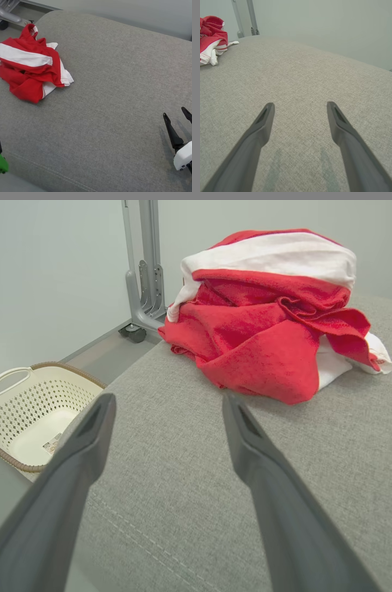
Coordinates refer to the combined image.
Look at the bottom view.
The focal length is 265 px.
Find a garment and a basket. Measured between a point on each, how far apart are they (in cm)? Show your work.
Garment: at (275, 314), depth ≈ 21.1 cm
Basket: at (3, 410), depth ≈ 62.3 cm
Offset in the image plane ≈ 47.8 cm
Depth offset = 62.3 - 21.1 = 41.2 cm
Distance = √(offset in the image plane² + depth offset²) = √(47.8² + 41.2²) = 63.1 cm
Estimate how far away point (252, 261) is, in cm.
22.3
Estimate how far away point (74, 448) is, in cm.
7.7
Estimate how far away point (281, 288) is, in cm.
20.9
